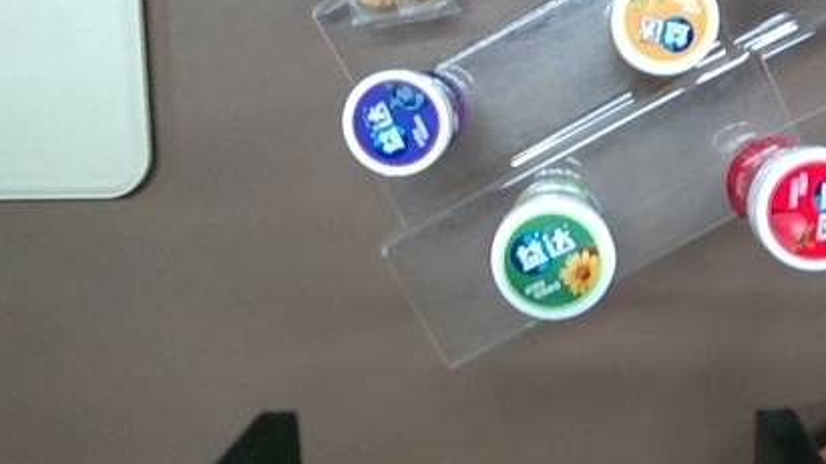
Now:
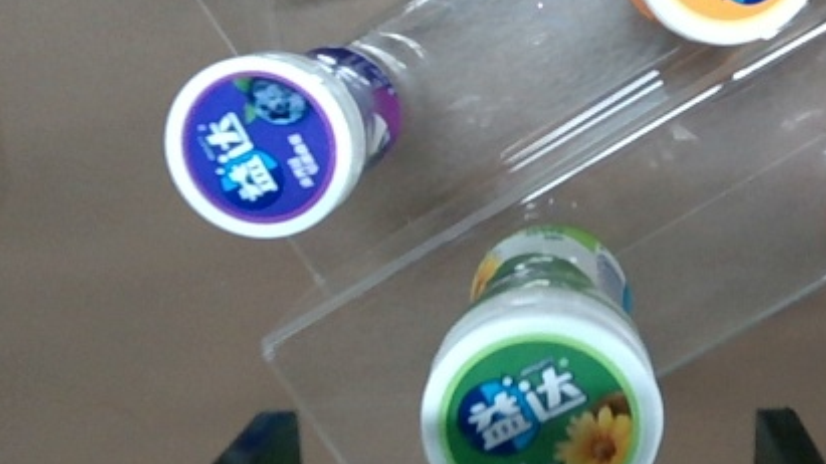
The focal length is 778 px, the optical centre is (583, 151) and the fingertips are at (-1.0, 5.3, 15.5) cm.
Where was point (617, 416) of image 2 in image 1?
[592, 255]
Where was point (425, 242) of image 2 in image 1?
[481, 189]
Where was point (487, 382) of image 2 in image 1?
[526, 234]
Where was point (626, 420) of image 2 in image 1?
[596, 258]
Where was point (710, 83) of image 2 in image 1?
[656, 98]
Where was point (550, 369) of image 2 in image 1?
[558, 228]
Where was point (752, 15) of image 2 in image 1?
[677, 58]
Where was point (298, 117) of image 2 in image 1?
[419, 106]
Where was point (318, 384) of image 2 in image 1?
[413, 273]
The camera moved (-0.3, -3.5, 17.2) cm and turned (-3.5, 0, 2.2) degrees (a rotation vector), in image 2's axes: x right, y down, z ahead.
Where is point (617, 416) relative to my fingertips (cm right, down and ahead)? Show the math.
Same point in image 1: (592, 255)
Lens distortion: small
Without the rotation = (592, 255) rotated by (3.5, 0, -2.2) degrees = (595, 207)
Parallax in y = 207 - 416 = -209 px
Pixels from centre = 207 - 151 = 56 px
Depth = (focal length * move down - pixels from centre * move ahead) / parallax = (778 * (-3.5) - 56 * 17.2) / (-209) = (-2723 - 963.2) / (-209) = -3686.2 / (-209) = 17.6 cm
Right of the camera = (x - centre x) * depth / focal length = (617 - 583) * 17.6 / 778 = 0.8 cm
Down from the camera = (y - centre y) * depth / focal length = (416 - 151) * 17.6 / 778 = 6.0 cm
From the fingertips = (right, down, depth) - fingertips = (0.8, 6.0, 17.6) - (-1.0, 5.3, 15.5) = (1.8, 0.7, 2.1) cm
Between the fingers? no
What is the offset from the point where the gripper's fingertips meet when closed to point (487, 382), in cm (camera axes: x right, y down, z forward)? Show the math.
Same point in image 1: (526, 234)
Lens distortion: small
Without the rotation = (526, 234) rotated by (3.5, 0, -2.2) degrees = (529, 188)
Parallax in y = 188 - 382 = -194 px
Pixels from centre = 188 - 151 = 37 px
Depth = (focal length * move down - pixels from centre * move ahead) / parallax = (778 * (-3.5) - 37 * 17.2) / (-194) = (-2723 - 636.4) / (-194) = -3359.4 / (-194) = 17.3 cm
Right of the camera = (x - centre x) * depth / focal length = (487 - 583) * 17.3 / 778 = -2.1 cm
Down from the camera = (y - centre y) * depth / focal length = (382 - 151) * 17.3 / 778 = 5.1 cm
From the fingertips = (right, down, depth) - fingertips = (-2.1, 5.1, 17.3) - (-1.0, 5.3, 15.5) = (-1.1, -0.2, 1.8) cm
Between the fingers? no
